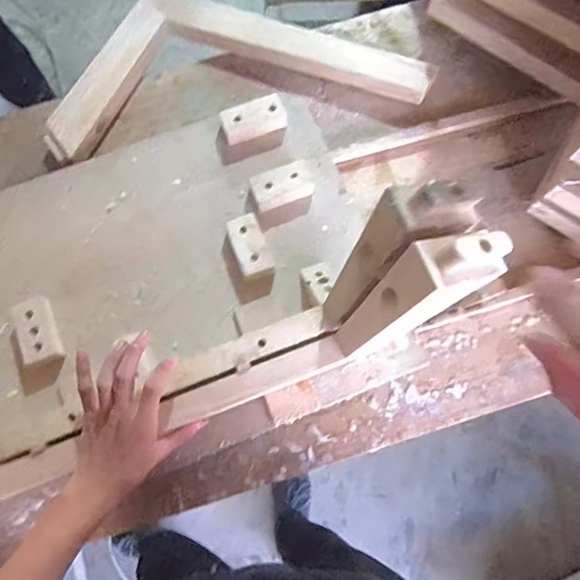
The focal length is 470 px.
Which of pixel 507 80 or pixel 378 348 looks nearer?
pixel 378 348

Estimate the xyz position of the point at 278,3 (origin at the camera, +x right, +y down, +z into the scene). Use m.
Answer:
(-0.044, -1.059, 1.741)

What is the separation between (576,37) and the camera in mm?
577

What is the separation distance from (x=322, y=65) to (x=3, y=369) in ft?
2.003

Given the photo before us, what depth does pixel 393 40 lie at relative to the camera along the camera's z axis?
0.730 metres

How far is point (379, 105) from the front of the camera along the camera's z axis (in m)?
0.693

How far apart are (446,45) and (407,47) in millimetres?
59

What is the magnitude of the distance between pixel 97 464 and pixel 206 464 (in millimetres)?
149

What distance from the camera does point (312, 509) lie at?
1283 mm

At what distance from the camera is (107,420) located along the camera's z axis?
44.3cm

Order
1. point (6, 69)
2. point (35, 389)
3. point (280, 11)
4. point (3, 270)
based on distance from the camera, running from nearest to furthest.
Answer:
point (35, 389) < point (3, 270) < point (6, 69) < point (280, 11)

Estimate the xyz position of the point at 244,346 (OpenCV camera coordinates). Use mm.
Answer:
(-49, 61, 497)

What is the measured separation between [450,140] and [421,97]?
0.246 ft

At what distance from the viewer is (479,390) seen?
1.883ft

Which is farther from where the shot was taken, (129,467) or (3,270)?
(3,270)

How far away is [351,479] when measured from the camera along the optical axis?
131.2 centimetres

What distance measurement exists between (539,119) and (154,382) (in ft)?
2.080

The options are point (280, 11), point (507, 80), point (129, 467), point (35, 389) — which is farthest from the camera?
point (280, 11)

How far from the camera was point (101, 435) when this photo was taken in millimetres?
439

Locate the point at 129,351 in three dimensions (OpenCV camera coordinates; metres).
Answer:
(-0.156, 0.060, 0.447)

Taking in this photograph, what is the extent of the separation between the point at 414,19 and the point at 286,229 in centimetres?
42.0

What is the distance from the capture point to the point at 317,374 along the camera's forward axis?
551mm

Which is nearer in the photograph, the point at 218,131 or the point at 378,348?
the point at 378,348
